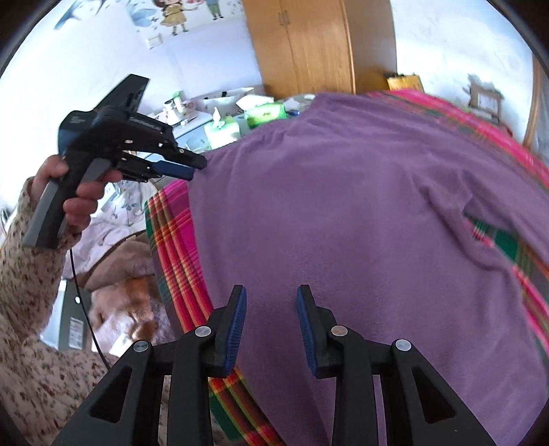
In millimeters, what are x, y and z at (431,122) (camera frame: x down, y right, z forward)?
(-182, 254, 232)

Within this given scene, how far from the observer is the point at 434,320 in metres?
0.10

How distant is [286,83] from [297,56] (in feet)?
0.81

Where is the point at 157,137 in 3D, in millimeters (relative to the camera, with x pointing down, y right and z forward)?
(-96, -114, 169)

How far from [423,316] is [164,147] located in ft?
0.88

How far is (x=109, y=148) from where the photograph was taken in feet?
0.52

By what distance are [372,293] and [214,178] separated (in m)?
0.19

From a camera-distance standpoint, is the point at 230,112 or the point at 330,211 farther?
the point at 230,112

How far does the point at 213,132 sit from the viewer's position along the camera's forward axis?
556 millimetres

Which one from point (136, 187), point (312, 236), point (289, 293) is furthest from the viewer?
point (136, 187)

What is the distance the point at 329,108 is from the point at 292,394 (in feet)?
1.23

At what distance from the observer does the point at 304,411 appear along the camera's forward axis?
8.6 cm

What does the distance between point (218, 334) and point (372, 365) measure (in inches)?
2.42

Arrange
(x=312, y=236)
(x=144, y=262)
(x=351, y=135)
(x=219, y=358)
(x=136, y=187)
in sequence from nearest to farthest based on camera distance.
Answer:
(x=219, y=358) → (x=312, y=236) → (x=351, y=135) → (x=144, y=262) → (x=136, y=187)

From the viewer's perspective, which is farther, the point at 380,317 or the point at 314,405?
the point at 380,317

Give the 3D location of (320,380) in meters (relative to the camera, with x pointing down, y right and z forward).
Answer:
(0.079, 0.026, 0.094)

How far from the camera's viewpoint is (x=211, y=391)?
0.10 metres

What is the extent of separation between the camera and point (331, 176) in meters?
0.19

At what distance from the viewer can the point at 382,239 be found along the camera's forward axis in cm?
13.8

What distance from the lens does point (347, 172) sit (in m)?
0.19

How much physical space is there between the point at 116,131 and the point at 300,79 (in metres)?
1.28

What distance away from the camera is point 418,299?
10.9cm

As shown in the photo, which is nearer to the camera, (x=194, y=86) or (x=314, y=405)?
(x=314, y=405)
